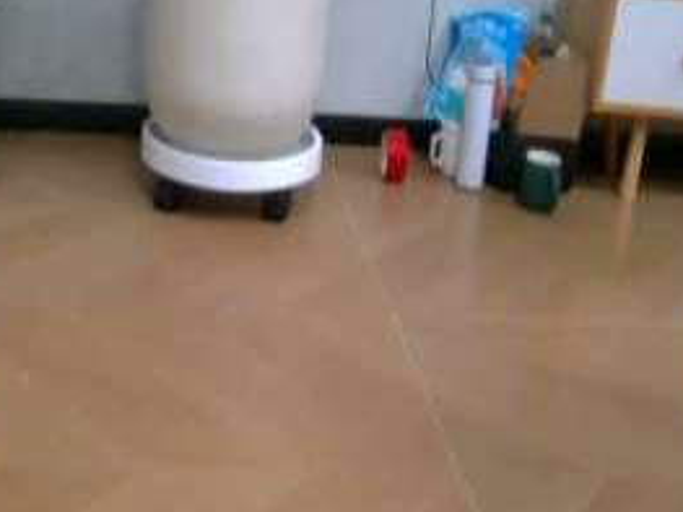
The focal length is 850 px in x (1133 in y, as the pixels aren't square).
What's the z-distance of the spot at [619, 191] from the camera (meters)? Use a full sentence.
The z-distance from the camera to the spot at [619, 191] is 2.21 metres.
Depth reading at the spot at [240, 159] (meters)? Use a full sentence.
The range from the camera to the spot at [240, 159] is 1.72 metres.
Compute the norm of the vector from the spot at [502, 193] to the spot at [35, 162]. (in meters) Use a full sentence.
From the spot at [502, 193] to the spot at [35, 162] it is 1.12 metres.
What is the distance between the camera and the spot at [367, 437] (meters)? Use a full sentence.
Looking through the camera, the spot at [367, 437] is about 1.18 metres away.
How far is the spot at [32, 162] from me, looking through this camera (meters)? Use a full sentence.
The spot at [32, 162] lies at roughly 1.96 metres from the camera.
